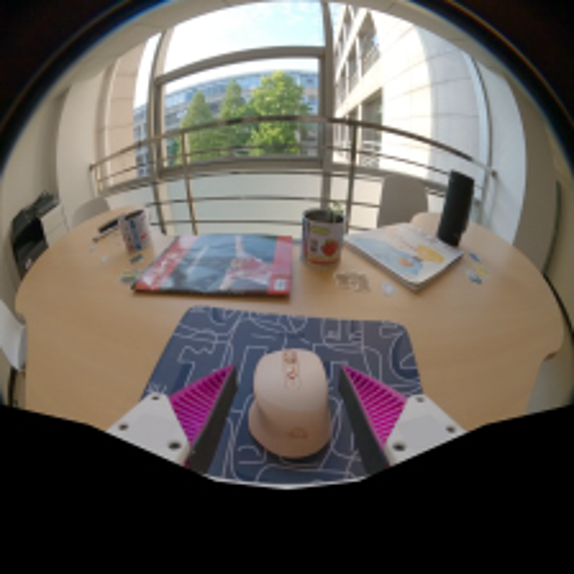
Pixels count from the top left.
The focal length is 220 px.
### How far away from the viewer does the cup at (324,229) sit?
It's roughly 351 mm from the lens.

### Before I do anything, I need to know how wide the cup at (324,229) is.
About 64 mm.

